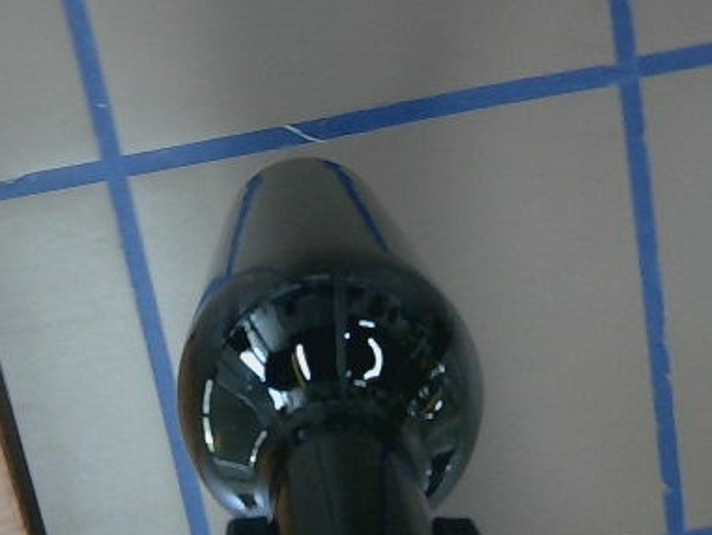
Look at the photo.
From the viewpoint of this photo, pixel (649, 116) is 43.4 cm away.
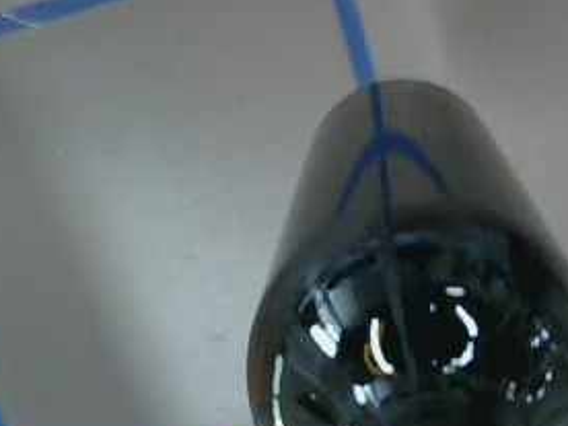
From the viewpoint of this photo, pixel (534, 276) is 17.2 cm away.
